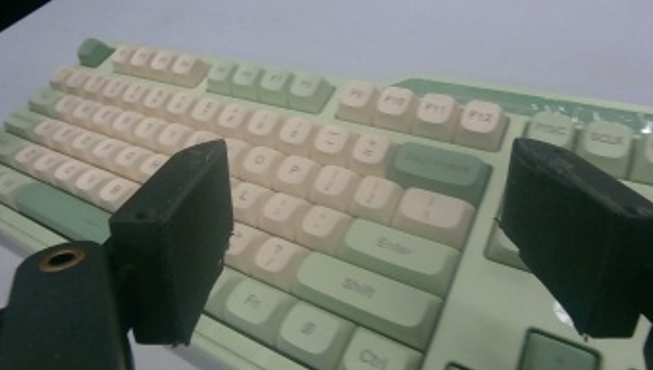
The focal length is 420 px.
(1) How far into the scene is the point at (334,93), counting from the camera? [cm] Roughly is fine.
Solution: 21
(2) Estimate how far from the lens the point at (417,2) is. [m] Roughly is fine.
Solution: 0.31
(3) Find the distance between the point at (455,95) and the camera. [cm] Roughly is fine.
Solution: 19
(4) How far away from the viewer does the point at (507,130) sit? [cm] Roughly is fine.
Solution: 17
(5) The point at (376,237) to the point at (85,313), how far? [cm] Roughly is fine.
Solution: 11
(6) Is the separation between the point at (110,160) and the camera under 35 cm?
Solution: Yes
